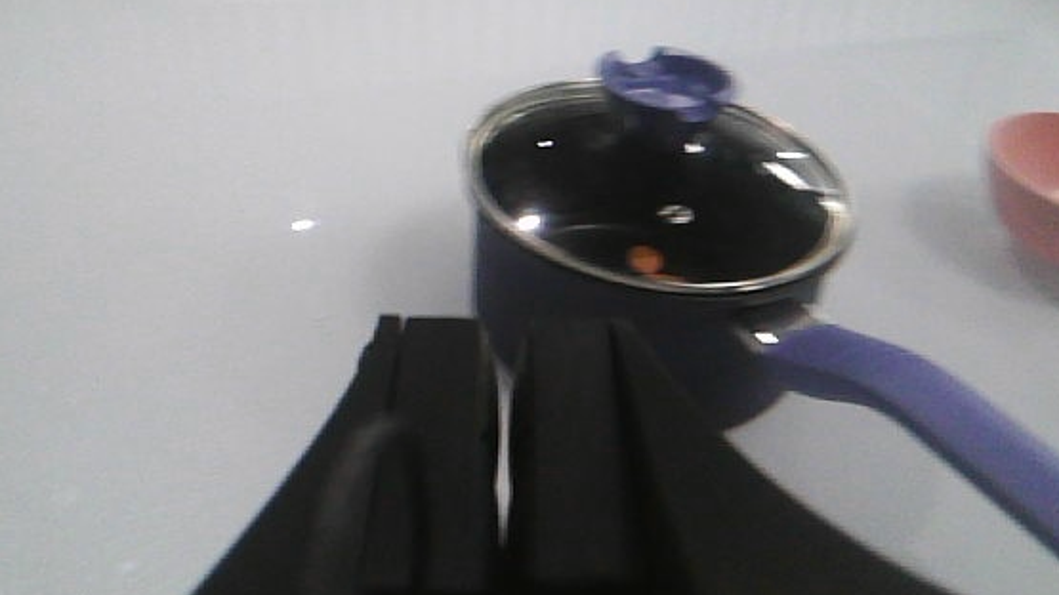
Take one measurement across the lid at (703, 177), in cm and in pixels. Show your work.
True size ≈ 17.1 cm
Edges: (476, 130), (848, 208)
Size in the image = √((848 - 476)² + (208 - 130)²) = 380 px
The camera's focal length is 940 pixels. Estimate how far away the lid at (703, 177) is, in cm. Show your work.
Depth = focal length × true size / size in the image = 940 × 17.1 / 380 = 42.3 cm
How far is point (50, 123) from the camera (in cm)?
60.3
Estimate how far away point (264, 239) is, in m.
0.513
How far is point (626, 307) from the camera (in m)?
0.362
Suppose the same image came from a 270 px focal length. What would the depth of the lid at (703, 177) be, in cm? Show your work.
Depth = focal length × true size / size in the image = 270 × 17.1 / 380 = 12.2 cm
